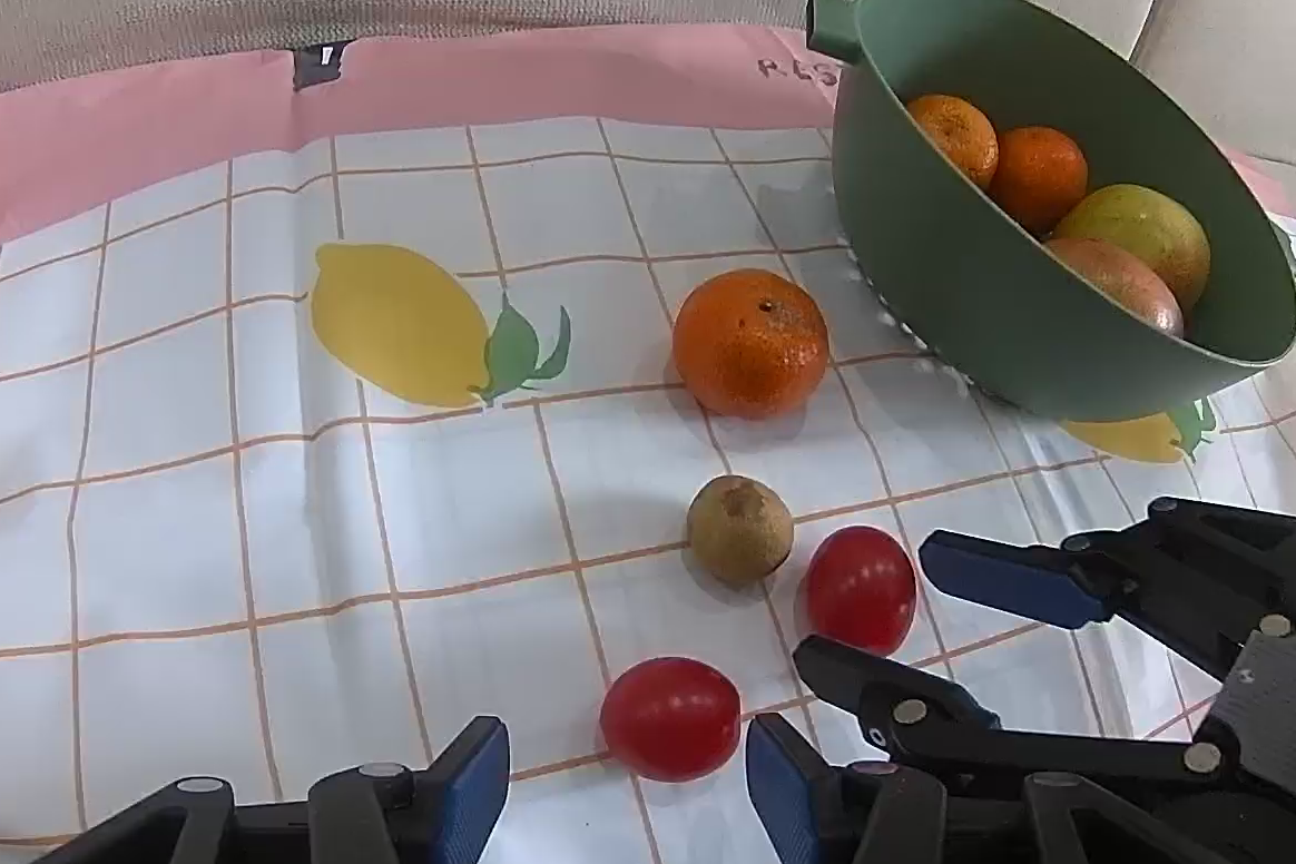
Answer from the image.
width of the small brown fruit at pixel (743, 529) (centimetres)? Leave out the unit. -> 2.8
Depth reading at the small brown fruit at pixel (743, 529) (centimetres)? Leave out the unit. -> 20.8
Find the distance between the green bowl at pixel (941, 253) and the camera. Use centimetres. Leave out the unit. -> 22.0
